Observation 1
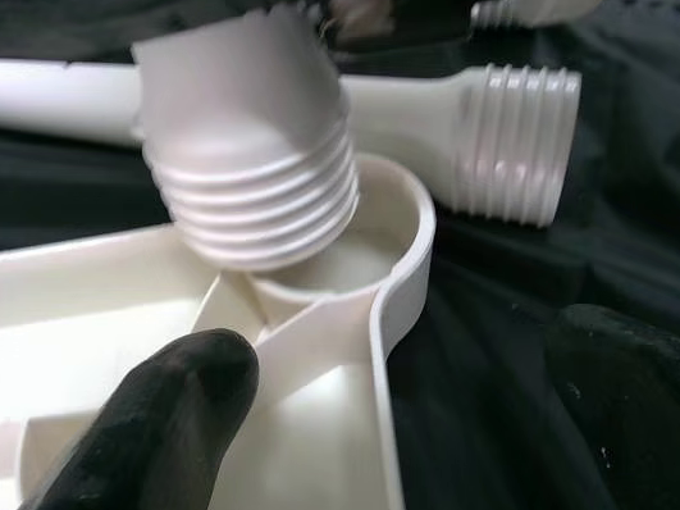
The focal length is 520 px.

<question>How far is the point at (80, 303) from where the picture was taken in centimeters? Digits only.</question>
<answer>17.2</answer>
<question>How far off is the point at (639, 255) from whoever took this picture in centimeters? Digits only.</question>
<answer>16.4</answer>
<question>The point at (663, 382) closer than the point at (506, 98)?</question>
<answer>yep</answer>
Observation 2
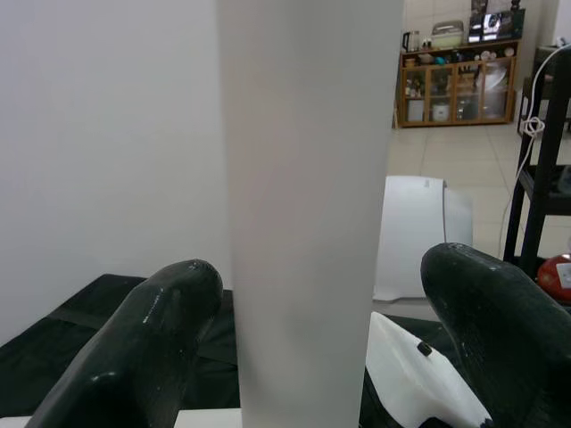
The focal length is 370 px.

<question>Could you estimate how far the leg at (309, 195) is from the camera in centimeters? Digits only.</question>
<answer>7.4</answer>
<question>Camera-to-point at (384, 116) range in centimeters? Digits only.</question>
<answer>7.1</answer>
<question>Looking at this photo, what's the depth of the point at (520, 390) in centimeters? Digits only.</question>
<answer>6.5</answer>
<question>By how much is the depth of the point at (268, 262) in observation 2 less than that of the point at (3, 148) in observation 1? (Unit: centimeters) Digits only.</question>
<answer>14.8</answer>
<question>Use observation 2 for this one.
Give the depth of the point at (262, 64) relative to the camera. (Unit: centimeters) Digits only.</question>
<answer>6.6</answer>
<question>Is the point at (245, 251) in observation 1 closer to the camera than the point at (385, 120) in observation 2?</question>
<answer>nope</answer>
